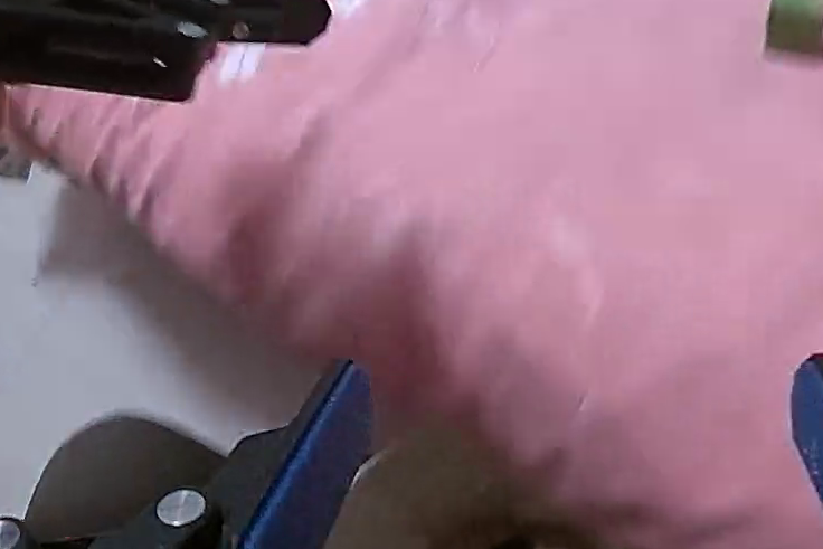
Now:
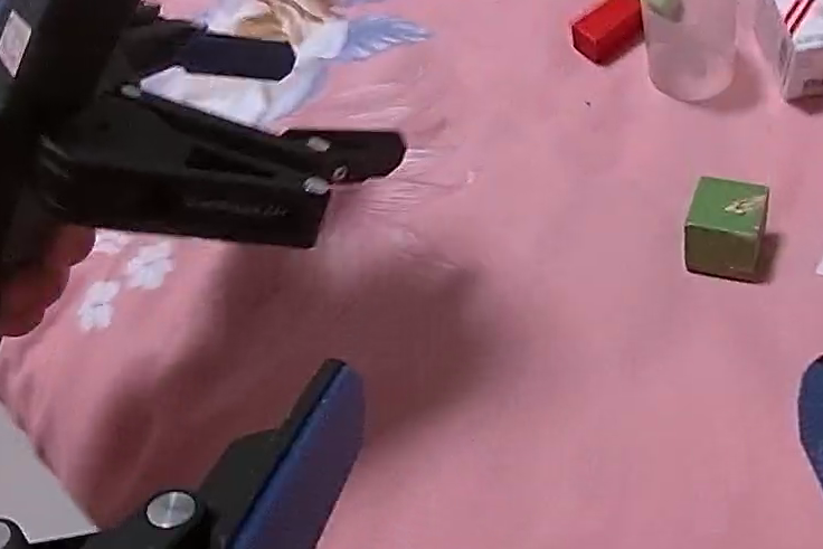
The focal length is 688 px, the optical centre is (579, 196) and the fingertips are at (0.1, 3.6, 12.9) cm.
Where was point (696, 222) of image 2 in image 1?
[777, 8]
